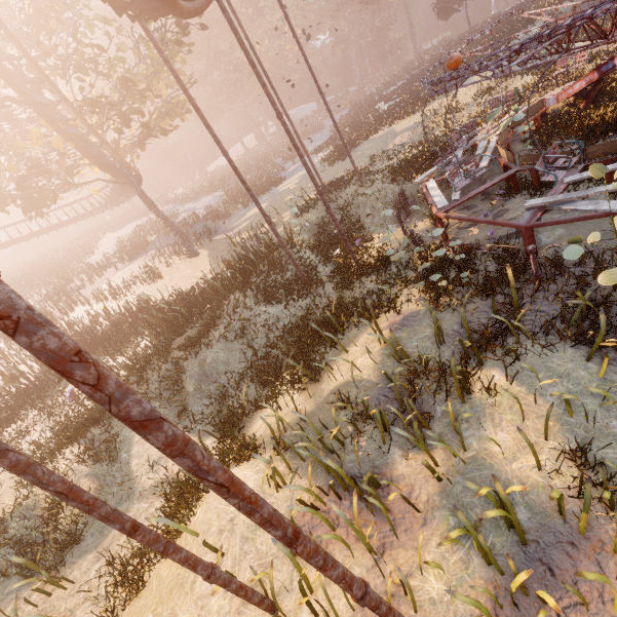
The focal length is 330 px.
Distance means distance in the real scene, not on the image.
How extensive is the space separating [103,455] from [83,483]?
884mm

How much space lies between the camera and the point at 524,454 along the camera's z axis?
5055 mm

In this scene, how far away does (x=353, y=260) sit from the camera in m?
12.6

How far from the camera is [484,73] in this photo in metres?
22.8

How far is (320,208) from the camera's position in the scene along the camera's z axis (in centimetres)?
1815

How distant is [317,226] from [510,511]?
15.6 metres

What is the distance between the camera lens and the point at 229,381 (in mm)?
10999

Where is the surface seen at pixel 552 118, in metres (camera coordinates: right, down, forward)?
(8.98, -6.97, 12.36)

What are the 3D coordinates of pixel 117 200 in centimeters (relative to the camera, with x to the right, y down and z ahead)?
(-1938, -1089, 3337)

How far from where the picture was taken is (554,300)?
22.4 feet

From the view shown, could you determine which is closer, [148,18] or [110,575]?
[110,575]

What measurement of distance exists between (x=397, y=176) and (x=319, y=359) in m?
11.2

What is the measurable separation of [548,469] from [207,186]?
4919cm

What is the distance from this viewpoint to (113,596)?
653cm

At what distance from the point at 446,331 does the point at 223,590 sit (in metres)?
6.65

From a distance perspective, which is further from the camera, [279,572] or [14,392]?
[14,392]

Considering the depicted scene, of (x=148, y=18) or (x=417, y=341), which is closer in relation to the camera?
(x=417, y=341)

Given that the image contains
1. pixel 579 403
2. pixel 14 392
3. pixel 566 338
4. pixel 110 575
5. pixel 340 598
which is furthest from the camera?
pixel 14 392

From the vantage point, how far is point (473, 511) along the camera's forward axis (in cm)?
476

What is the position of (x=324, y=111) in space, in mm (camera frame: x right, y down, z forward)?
(3799, -45988, 78013)

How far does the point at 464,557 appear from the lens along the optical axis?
4388 mm

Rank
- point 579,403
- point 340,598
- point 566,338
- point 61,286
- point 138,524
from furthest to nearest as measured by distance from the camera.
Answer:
point 61,286, point 566,338, point 579,403, point 340,598, point 138,524

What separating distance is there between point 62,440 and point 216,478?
36.6 ft
